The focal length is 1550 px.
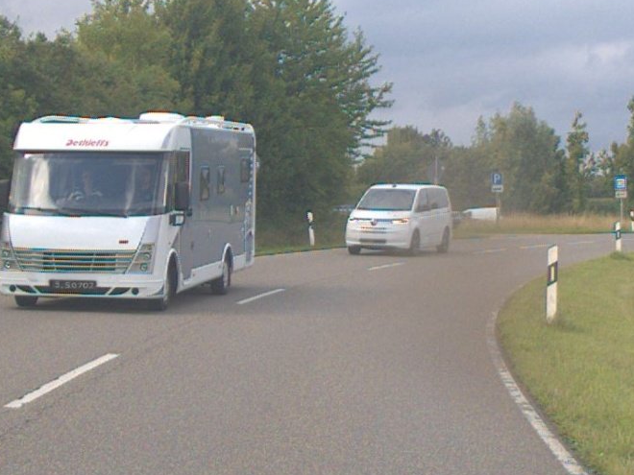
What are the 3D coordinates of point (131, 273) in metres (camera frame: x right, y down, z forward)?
(-2.54, 0.47, 21.10)

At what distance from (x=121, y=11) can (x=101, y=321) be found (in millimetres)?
35951

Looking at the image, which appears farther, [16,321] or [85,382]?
[16,321]

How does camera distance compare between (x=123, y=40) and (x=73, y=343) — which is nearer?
(x=73, y=343)

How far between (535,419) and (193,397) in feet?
8.62

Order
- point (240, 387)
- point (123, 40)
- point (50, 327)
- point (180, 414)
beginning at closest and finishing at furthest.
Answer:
point (180, 414), point (240, 387), point (50, 327), point (123, 40)

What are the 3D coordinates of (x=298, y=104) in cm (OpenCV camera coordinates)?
(-64, -430, 5214)

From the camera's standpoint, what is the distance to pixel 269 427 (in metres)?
10.6

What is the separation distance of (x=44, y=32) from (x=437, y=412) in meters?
27.8

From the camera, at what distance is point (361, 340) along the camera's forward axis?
17361 millimetres

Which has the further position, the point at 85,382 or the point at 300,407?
the point at 85,382

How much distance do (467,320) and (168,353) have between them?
630 centimetres

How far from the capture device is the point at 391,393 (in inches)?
499

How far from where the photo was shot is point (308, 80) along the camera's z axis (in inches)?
2140

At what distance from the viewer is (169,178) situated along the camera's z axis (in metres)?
23.2

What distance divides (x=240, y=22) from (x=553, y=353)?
37.6m

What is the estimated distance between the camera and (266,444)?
973 cm

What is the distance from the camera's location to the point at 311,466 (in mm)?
9049

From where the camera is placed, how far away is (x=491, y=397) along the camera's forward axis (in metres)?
12.7

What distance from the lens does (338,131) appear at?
55.6 metres

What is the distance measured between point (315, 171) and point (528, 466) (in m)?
46.4

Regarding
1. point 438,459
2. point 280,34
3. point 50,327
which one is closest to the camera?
point 438,459

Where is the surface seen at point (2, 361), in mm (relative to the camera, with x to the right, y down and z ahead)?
(-2871, 1079, 14134)
